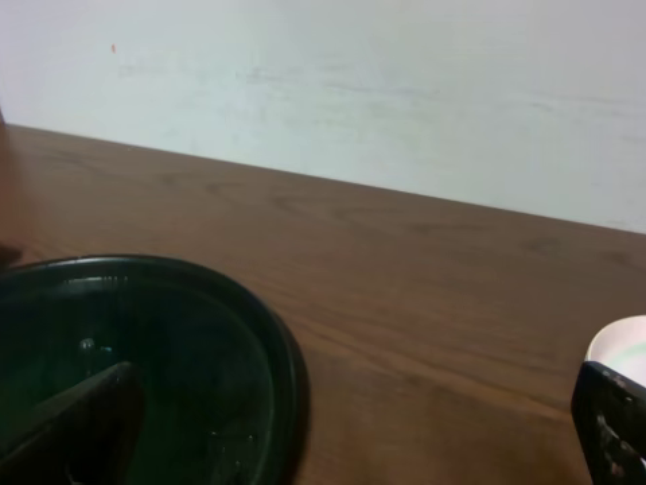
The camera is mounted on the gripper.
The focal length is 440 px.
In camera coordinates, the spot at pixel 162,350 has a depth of 34.2 cm.
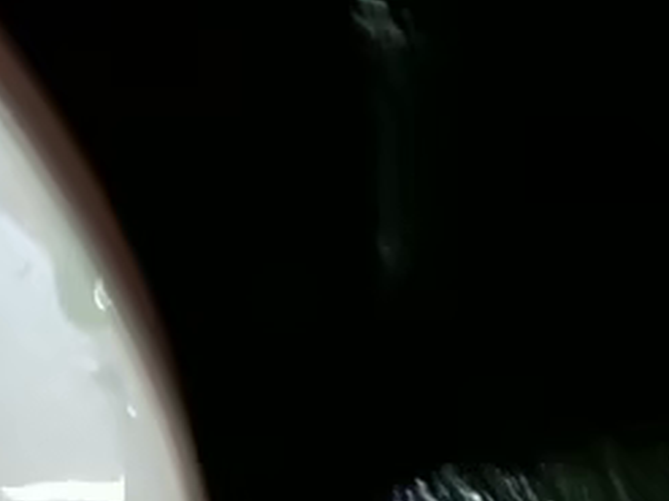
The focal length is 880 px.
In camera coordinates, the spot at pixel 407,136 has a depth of 8.5 cm.
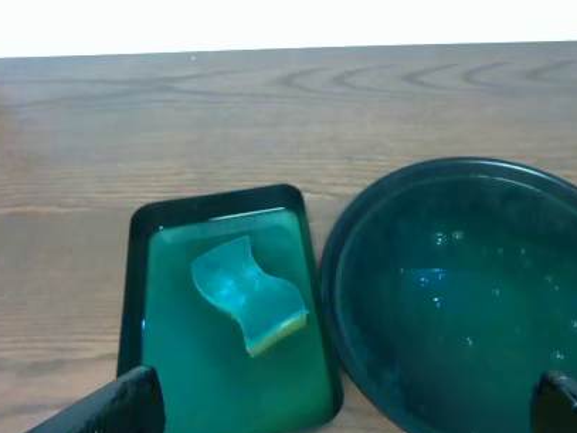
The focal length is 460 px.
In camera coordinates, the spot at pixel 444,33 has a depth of 74.2 cm.
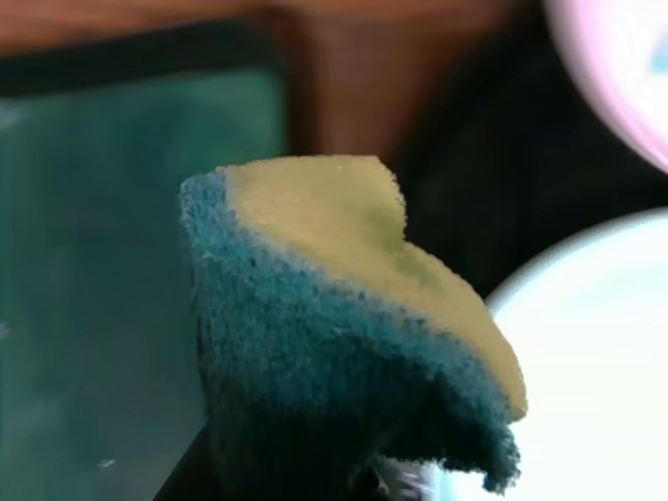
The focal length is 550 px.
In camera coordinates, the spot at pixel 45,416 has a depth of 24.8 cm.
